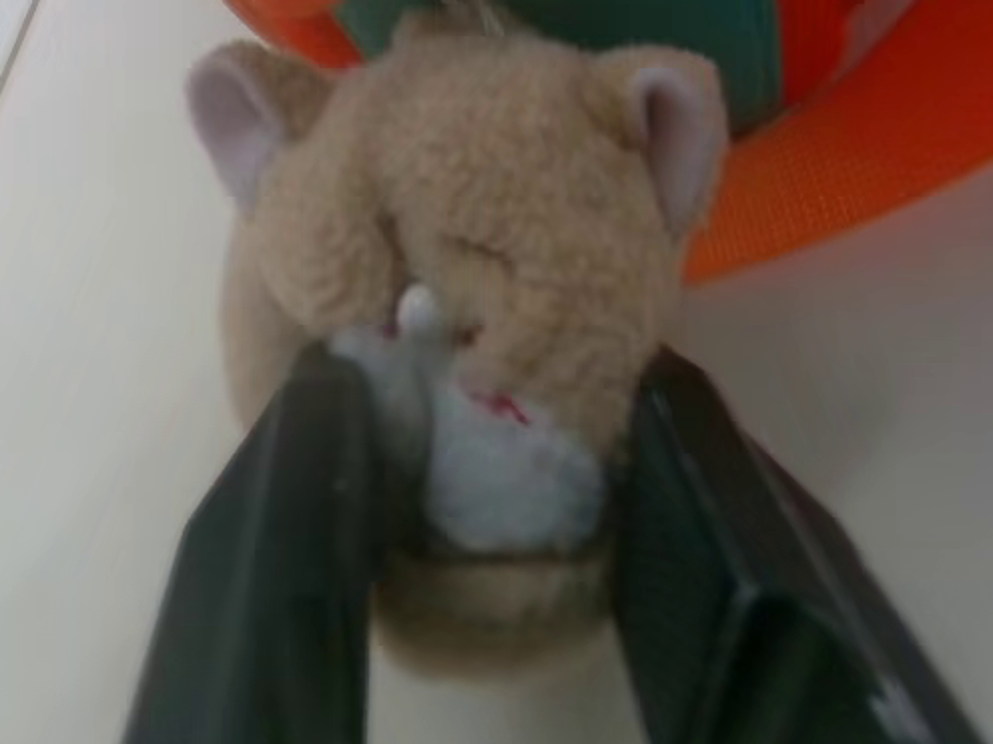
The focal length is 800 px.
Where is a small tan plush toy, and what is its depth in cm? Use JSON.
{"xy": [470, 207], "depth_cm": 7.6}
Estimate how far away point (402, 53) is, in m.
0.09
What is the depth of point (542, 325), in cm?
7.2
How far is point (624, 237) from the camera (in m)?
0.07
